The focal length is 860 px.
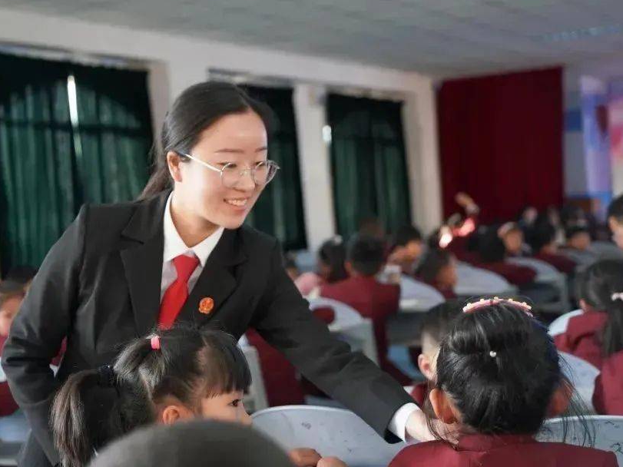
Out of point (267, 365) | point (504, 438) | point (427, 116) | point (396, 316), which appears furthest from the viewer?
point (427, 116)

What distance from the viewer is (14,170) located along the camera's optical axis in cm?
657

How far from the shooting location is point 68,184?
704 cm

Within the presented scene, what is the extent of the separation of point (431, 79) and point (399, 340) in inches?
298

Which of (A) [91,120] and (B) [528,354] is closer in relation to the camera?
(B) [528,354]

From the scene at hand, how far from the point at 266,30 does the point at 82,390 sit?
6.35 metres

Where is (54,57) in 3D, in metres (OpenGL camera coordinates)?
(-2.05, 1.40, -6.91)

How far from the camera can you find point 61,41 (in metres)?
6.62

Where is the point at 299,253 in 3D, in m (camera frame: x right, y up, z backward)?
(-0.13, -0.21, -8.97)

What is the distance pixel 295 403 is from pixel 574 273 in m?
3.41

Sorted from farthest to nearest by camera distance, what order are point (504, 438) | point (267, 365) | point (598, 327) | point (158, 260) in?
point (267, 365) → point (598, 327) → point (158, 260) → point (504, 438)

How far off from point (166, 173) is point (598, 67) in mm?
10463

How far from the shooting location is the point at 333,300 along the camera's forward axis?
450 cm

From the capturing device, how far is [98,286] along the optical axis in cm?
162

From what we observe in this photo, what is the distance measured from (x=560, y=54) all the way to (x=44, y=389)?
9378mm

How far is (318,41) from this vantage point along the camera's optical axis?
27.0 ft

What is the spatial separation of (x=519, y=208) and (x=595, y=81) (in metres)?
2.14

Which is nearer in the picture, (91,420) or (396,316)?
(91,420)

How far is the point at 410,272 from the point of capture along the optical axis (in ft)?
20.7

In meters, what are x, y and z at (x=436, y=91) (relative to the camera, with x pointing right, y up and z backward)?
(1.74, 1.98, -11.98)

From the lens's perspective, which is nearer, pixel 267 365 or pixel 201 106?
pixel 201 106

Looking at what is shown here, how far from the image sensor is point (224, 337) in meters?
1.54

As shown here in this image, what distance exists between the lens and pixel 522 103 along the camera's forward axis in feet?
37.7
